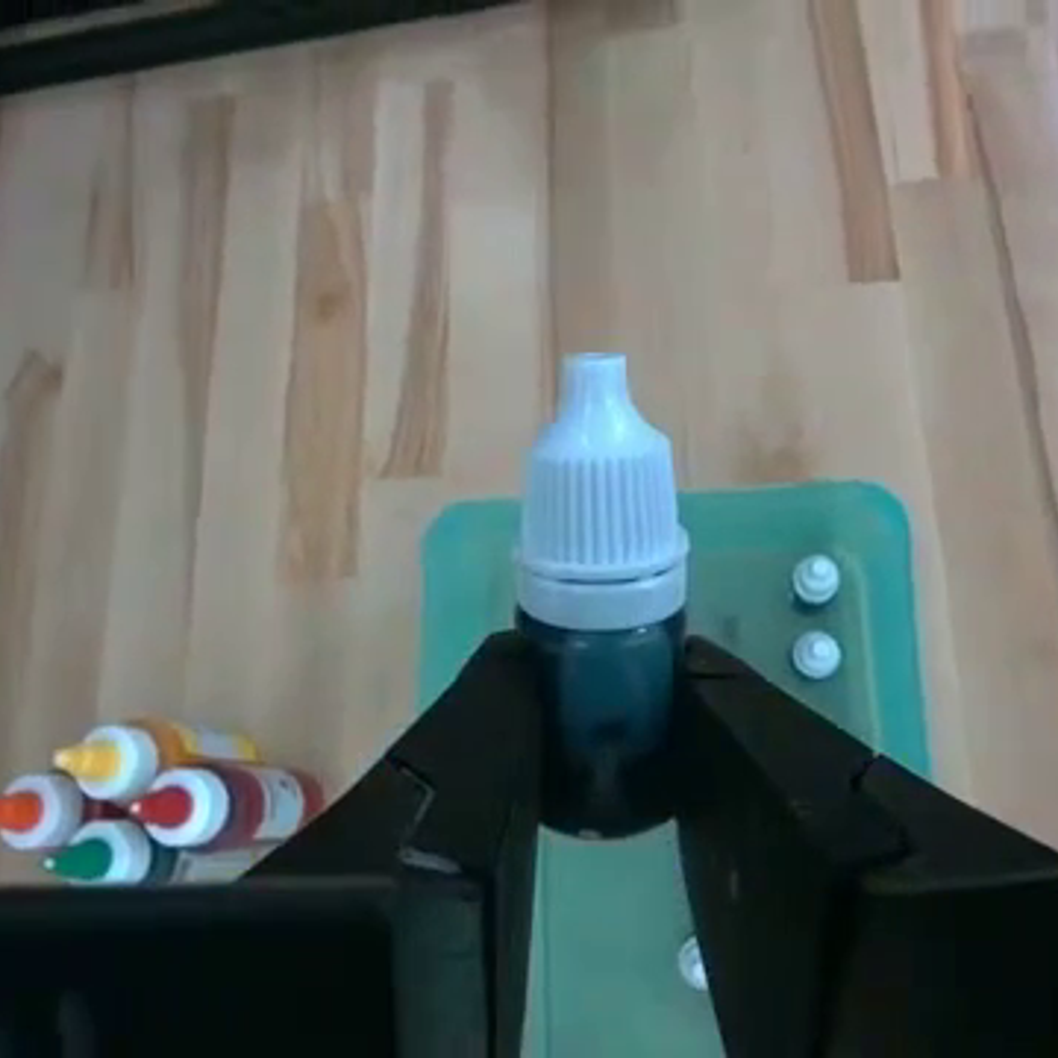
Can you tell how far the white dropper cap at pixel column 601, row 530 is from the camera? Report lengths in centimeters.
About 9.0 centimeters from the camera.
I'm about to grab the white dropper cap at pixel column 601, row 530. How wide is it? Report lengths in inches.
The white dropper cap at pixel column 601, row 530: about 0.6 inches.
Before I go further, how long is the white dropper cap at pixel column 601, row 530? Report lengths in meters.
About 0.027 meters.
